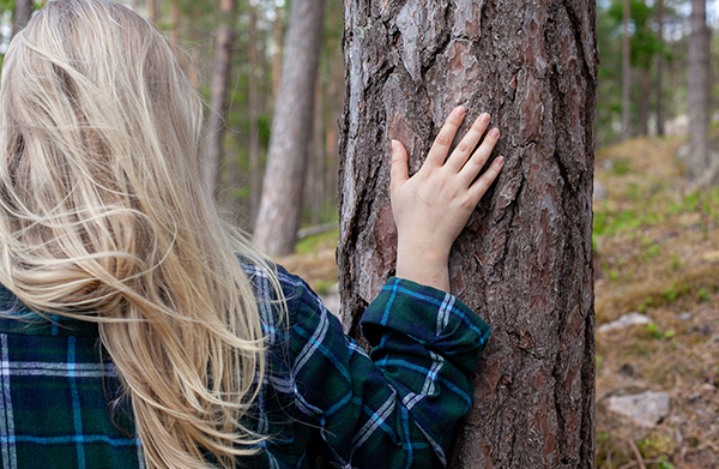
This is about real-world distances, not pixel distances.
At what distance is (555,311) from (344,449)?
703mm

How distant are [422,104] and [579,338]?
0.84m

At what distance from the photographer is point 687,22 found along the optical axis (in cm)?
2312

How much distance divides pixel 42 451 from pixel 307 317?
0.59 m

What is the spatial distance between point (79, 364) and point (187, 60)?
38.5 inches

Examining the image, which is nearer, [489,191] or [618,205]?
[489,191]

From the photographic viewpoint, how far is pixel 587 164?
1437mm

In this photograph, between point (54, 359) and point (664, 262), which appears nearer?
point (54, 359)

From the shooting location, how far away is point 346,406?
3.67 ft

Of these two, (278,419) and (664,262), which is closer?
(278,419)

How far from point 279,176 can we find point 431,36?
687cm

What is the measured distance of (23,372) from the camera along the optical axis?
94 centimetres

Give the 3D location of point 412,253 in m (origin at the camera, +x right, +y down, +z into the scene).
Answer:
(0.15, 0.05, 1.34)

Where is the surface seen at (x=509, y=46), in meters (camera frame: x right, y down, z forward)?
(0.41, -0.51, 1.30)

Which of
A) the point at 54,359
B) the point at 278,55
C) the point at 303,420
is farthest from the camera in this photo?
the point at 278,55

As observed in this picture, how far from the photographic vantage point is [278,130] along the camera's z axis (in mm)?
8094

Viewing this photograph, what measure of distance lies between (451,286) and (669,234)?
4693 millimetres

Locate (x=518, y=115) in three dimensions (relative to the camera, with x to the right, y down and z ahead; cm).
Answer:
(43, -32, 131)

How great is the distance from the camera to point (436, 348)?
4.08 ft

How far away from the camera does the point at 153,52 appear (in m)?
1.19

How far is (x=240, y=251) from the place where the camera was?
1238 mm

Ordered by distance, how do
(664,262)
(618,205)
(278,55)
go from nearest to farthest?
(664,262) → (618,205) → (278,55)

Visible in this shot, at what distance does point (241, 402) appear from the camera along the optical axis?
42.4 inches
